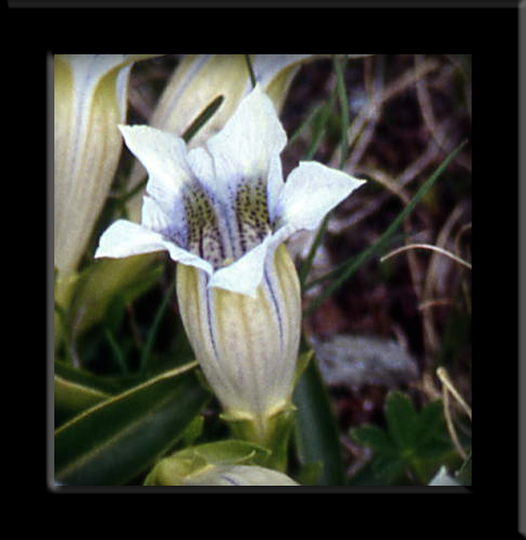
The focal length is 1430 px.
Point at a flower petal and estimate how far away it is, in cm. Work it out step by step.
Position in the image: (247, 143)
Opposite edges: (223, 197), (267, 97)
Apparent size = sqrt((267 - 223)^2 + (197 - 97)^2) = 109 px
Real size ≈ 1.5 cm
Distance from the camera = focal length * real size / apparent size = 1430 * 1.5 / 109 = 19.7 cm
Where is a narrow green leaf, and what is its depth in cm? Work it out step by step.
Position in the image: (380, 243)
Opposite edges: (304, 315), (465, 141)
Apparent size = sqrt((465 - 304)^2 + (315 - 141)^2) = 237 px
Real size ≈ 3.4 cm
Distance from the camera = focal length * real size / apparent size = 1430 * 3.4 / 237 = 20.5 cm
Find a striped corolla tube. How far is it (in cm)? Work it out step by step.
Position in the image: (233, 248)
Opposite edges: (239, 104), (259, 437)
Apparent size = sqrt((259 - 239)^2 + (437 - 104)^2) = 334 px
Real size ≈ 4.4 cm
Distance from the camera = focal length * real size / apparent size = 1430 * 4.4 / 334 = 18.8 cm
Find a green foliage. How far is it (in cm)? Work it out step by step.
Position in the image: (127, 430)
Opposite edges: (55, 475), (200, 385)
Apparent size = sqrt((200 - 55)^2 + (475 - 385)^2) = 171 px
Real size ≈ 2.4 cm
Distance from the camera = focal length * real size / apparent size = 1430 * 2.4 / 171 = 20.1 cm
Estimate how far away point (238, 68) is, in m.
0.207
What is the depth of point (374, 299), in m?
0.249
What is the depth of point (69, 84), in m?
0.205
